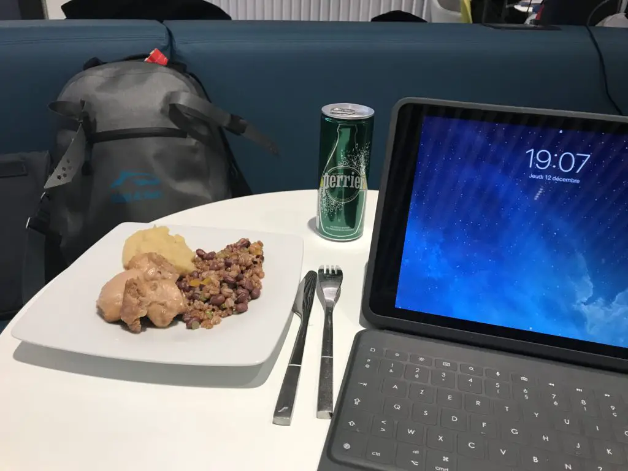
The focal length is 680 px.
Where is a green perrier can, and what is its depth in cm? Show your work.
Position in the image: (343, 169)
Edges: (338, 240), (348, 103)
Span in pixels = √((348 − 338)² + (240 − 103)²) = 137 px
Real span ≈ 14.7 cm
Depth = focal length × real span ÷ span in pixels = 680 × 14.7 ÷ 137 = 73.0 cm
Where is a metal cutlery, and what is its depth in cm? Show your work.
Position in the image: (296, 351)
Edges: (281, 424), (310, 270)
Span in pixels = √((310 − 281)² + (424 − 270)²) = 157 px
Real span ≈ 13.3 cm
Depth = focal length × real span ÷ span in pixels = 680 × 13.3 ÷ 157 = 57.6 cm
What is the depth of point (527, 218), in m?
0.577
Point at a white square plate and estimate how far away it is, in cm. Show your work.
Position in the image: (169, 343)
Edges: (19, 320), (292, 297)
Span in pixels = √((292 − 19)² + (320 − 297)²) = 274 px
Real span ≈ 23.8 cm
Depth = focal length × real span ÷ span in pixels = 680 × 23.8 ÷ 274 = 59.1 cm
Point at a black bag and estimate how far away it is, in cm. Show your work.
Position in the image: (133, 155)
Edges: (29, 234), (206, 99)
Span in pixels = √((206 − 29)² + (234 − 99)²) = 223 px
Real span ≈ 33.3 cm
Depth = focal length × real span ÷ span in pixels = 680 × 33.3 ÷ 223 = 101.5 cm
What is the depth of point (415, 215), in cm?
59.9
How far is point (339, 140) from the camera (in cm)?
71.4
